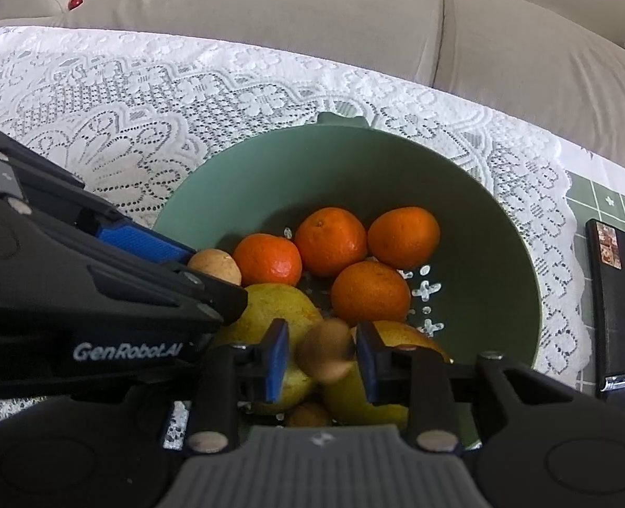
So how far away from us is point (127, 41) in this picture? (in centimeters) Return JSON.
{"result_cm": 45.1}
Give me the range from the camera to point (484, 316). (in centimeters) Return JSON.
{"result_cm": 20.9}
How far do you reckon point (158, 83) is from point (171, 27)? (in centimeters) Return JSON.
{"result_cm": 18.4}
From where the camera sits, does point (171, 27) lie nearer than point (304, 422)? Return JSON.
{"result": false}
Looking at this photo, is point (158, 83) farther from the camera than point (590, 39)? Return JSON.
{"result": false}
Judging from the image, how far is point (304, 422) from point (127, 41)? (in centimeters) Return JSON.
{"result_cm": 53.4}
what is distance of point (258, 475) to the camera
(in centimeters) Return JSON.
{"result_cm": 5.0}
What distance is there between point (590, 39) and point (258, 475)? (in centimeters) Return JSON.
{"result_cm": 100.3}
